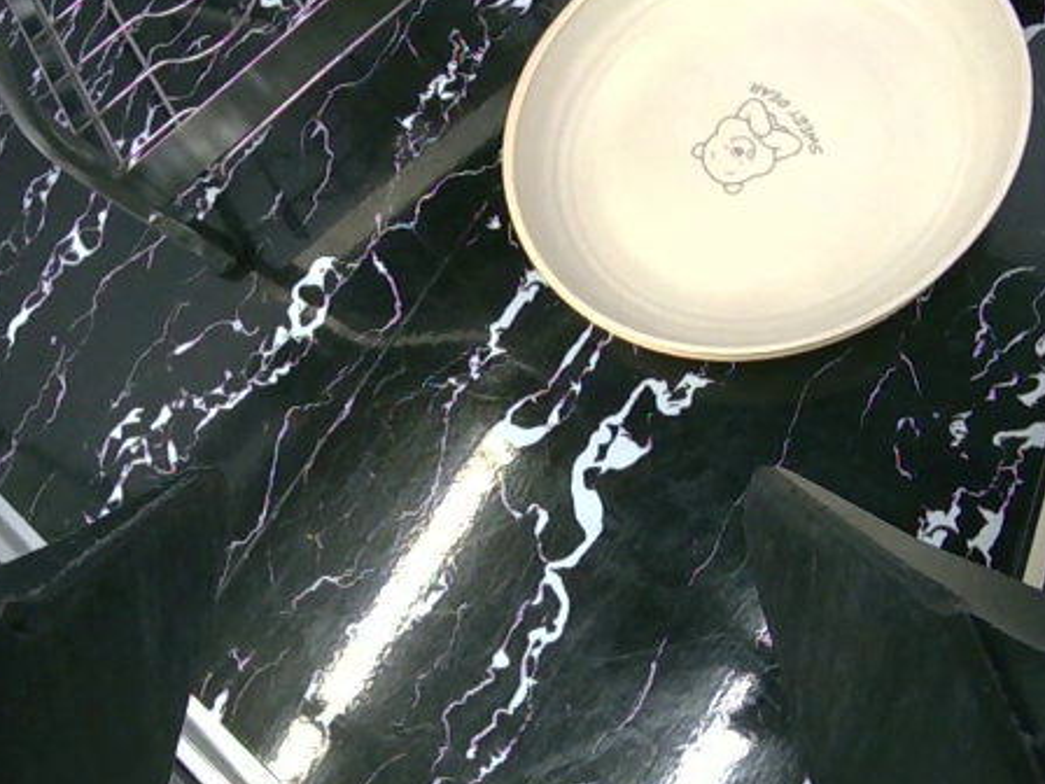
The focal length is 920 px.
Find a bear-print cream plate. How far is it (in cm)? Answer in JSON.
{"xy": [768, 127], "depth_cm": 37.5}
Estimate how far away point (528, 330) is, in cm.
40.5
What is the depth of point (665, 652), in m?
0.350
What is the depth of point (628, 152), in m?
0.397
